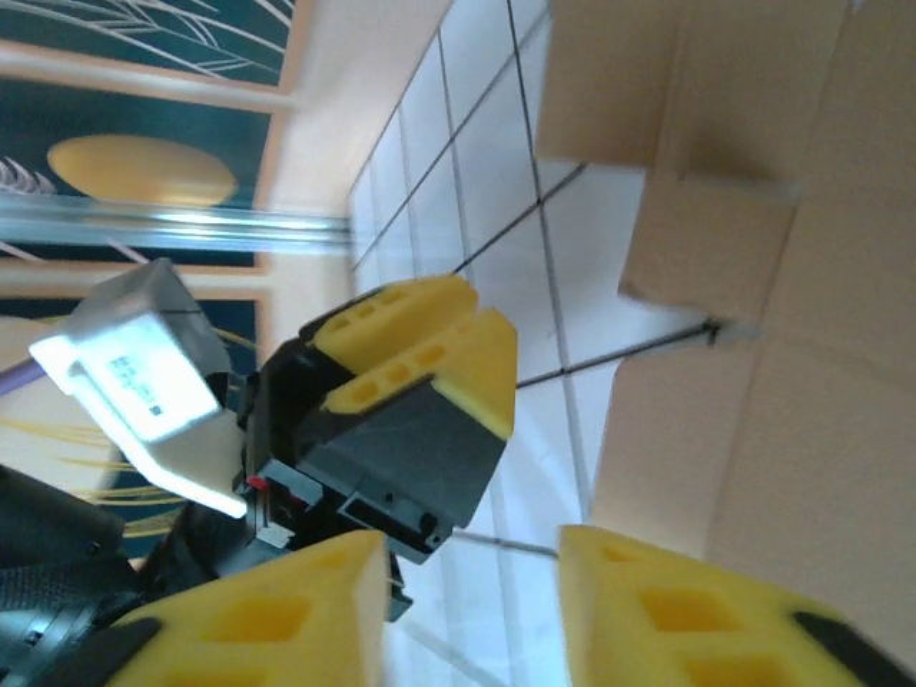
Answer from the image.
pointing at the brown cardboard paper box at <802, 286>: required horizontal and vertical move right 113 mm and up 7 mm
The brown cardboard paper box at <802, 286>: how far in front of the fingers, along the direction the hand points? approximately 111 mm
